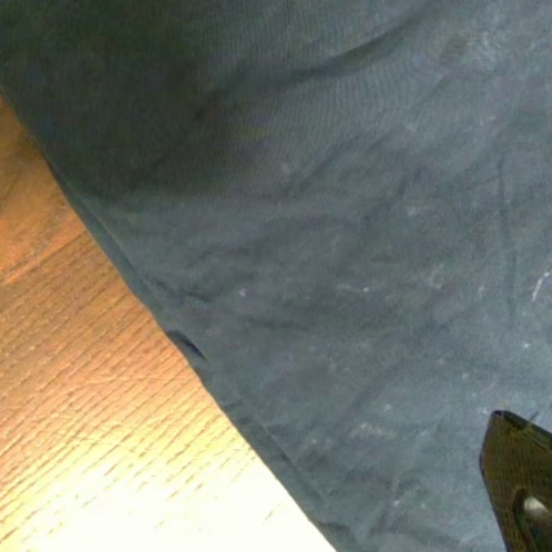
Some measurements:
Q1. Along the gripper's pointing direction, how far is the fingertip plane from the grey garment at (396,186)?
A1. approx. 13.5 cm

Q2. What is the lateral distance, with direction, from the gripper tips to the grey garment at (396,186)?
A2. 6.8 cm right

